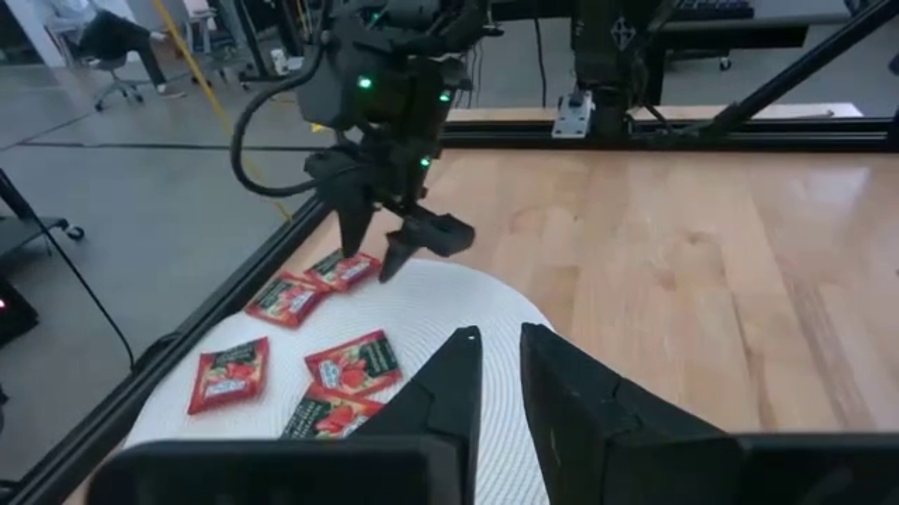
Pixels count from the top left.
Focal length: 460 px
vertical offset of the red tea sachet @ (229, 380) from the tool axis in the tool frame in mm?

Down: 184 millimetres

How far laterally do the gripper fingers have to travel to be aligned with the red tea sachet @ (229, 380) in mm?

Left: 209 millimetres

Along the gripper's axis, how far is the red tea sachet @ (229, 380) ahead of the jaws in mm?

242 millimetres

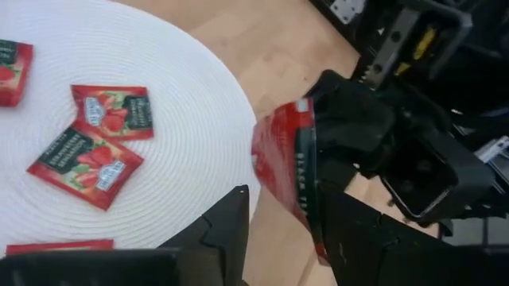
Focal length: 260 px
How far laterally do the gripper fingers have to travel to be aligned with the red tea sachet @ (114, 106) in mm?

Left: 166 millimetres

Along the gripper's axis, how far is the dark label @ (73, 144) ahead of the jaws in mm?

135 millimetres

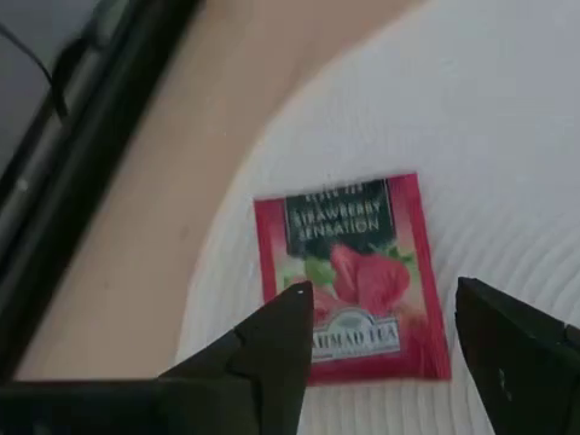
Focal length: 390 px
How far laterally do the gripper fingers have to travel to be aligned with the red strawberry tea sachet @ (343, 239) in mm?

Left: 11 millimetres

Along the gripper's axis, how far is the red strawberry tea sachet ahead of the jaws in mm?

32 millimetres

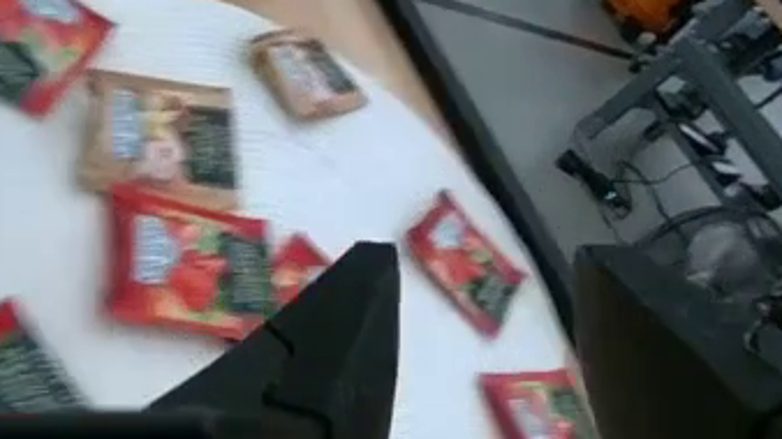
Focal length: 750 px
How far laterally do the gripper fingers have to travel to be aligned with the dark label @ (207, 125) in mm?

Left: 113 millimetres

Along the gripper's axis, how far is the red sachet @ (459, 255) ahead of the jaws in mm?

282 millimetres

